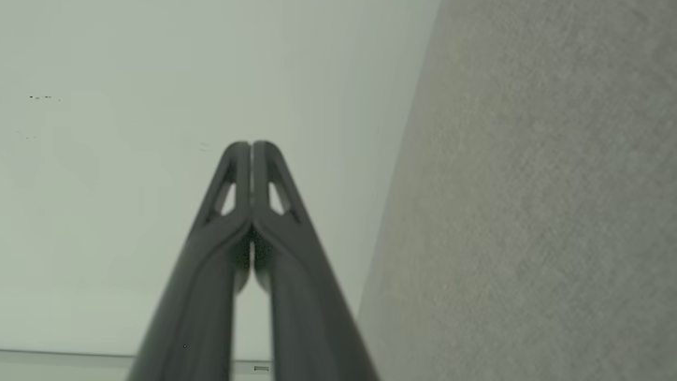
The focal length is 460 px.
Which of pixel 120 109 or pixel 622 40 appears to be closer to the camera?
pixel 622 40

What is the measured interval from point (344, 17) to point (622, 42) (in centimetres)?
38.2

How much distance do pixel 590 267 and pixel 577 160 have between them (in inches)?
1.70

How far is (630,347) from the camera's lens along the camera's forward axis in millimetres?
194

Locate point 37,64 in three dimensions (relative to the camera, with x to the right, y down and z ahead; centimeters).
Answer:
(-37.0, -15.3, 49.1)

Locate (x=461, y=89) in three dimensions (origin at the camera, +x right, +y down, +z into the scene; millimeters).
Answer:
(79, -67, 310)

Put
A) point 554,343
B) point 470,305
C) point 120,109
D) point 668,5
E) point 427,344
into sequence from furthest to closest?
1. point 120,109
2. point 427,344
3. point 470,305
4. point 554,343
5. point 668,5

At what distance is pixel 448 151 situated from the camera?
334 mm

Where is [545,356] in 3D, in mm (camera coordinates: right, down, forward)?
(93, 75, 238)

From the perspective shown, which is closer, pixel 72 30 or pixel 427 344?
pixel 427 344

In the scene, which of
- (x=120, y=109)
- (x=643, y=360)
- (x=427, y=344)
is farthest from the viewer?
(x=120, y=109)

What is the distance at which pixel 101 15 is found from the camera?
476 millimetres

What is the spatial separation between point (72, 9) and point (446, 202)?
0.458 metres

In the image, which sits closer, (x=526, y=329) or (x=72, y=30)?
(x=526, y=329)

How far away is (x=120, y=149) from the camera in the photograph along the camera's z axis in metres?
0.574

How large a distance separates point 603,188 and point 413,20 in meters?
0.388

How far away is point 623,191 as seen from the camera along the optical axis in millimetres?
189

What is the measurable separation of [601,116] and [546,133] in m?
0.032

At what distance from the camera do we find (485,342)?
0.288 metres

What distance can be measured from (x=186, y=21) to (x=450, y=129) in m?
0.341

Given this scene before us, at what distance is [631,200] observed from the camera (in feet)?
0.611

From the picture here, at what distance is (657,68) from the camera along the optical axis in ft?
0.558

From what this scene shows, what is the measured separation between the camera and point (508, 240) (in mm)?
260
